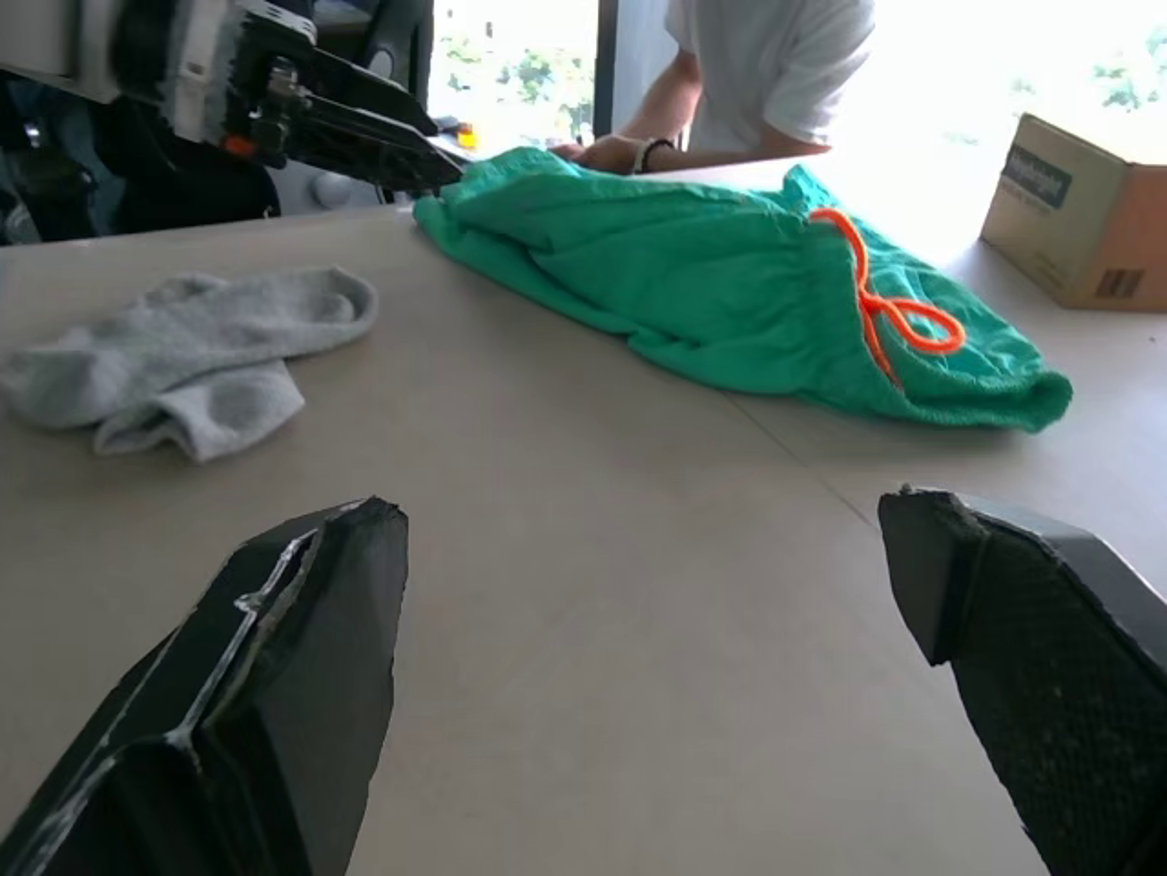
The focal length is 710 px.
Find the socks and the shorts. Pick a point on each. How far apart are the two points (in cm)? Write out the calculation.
Socks: pixel (190, 356), depth: about 34.5 cm
Shorts: pixel (730, 292), depth: about 37.3 cm
Gap across the image: about 27.2 cm
Depth gap = 37.3 - 34.5 = 2.8 cm
Total distance = sqrt(gap across the image^2 + depth gap^2) = sqrt(27.2^2 + 2.8^2) = 27.3 cm
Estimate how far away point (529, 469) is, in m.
0.293
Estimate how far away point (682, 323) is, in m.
0.380
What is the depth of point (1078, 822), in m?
0.066
